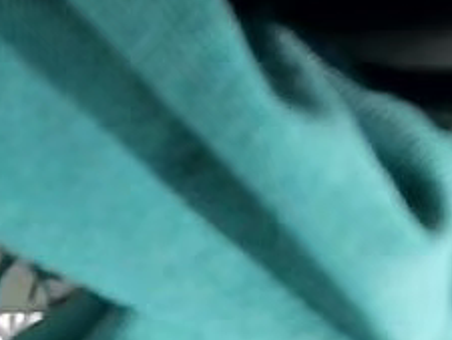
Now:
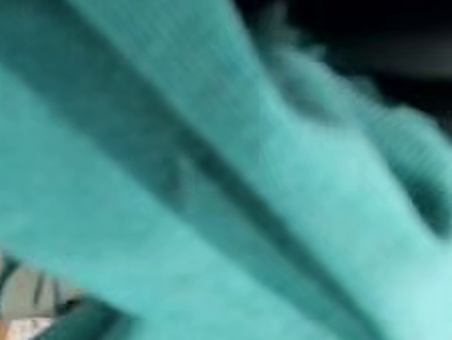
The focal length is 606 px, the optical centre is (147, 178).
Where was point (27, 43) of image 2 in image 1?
moved
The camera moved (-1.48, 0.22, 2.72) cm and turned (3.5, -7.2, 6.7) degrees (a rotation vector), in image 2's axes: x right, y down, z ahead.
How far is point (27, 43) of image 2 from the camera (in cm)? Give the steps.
Match in image 1: it moved, so can't triangulate
Depth ~ 6.6 cm
